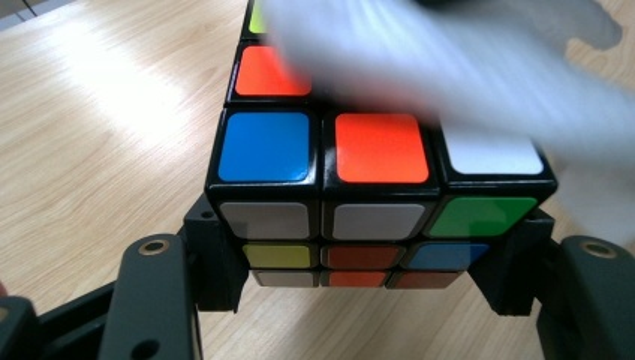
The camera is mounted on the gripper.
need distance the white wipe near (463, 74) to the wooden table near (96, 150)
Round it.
Around 0.23 m, point to point.
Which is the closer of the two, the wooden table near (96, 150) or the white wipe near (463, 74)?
The white wipe, it seems.
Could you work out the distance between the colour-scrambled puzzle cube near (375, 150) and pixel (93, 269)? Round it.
Looks like 0.17 m.
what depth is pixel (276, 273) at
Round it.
It's 0.09 m away.
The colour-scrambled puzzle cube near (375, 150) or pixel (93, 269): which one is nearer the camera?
Pretty sure it's the colour-scrambled puzzle cube near (375, 150).
